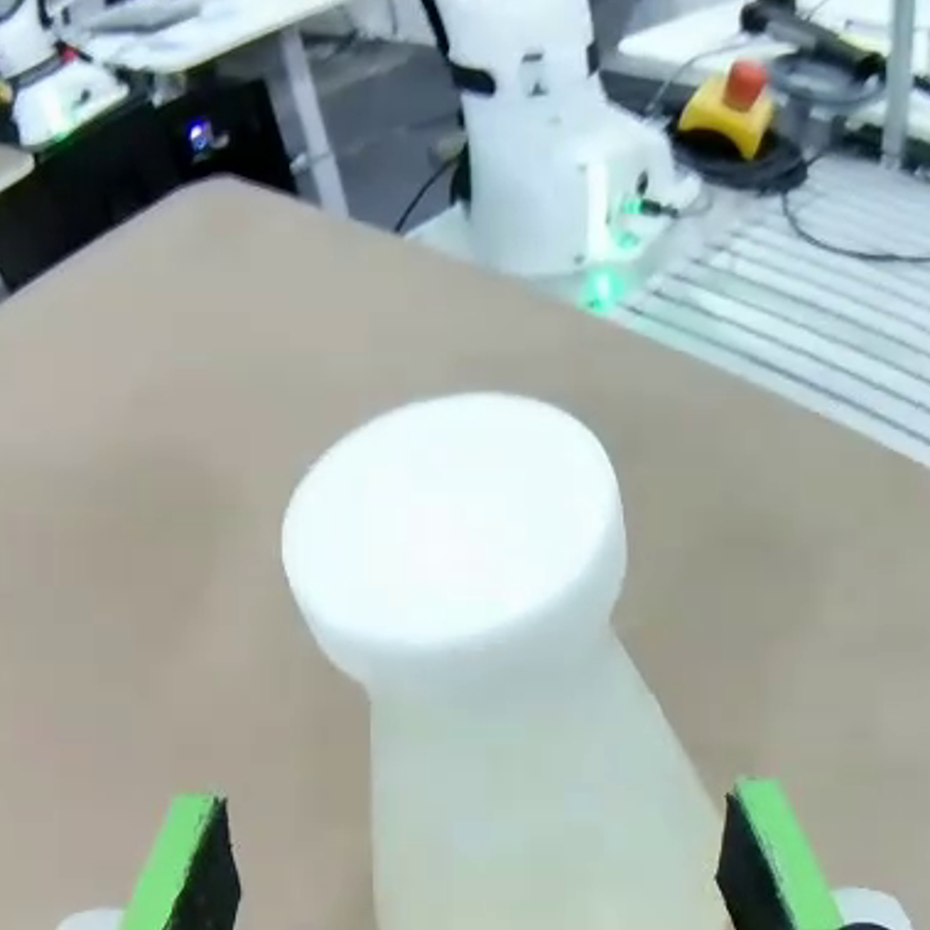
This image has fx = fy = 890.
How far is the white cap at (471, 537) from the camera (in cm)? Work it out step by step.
True size ~ 4.9 cm
Opposite edges: (284, 569), (621, 513)
Apparent size = sqrt((621 - 284)**2 + (569 - 513)**2) = 342 px
Distance = focal length * true size / apparent size = 890 * 4.9 / 342 = 12.8 cm
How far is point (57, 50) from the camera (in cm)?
130.6
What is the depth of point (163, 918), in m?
0.11
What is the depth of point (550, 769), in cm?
14.3
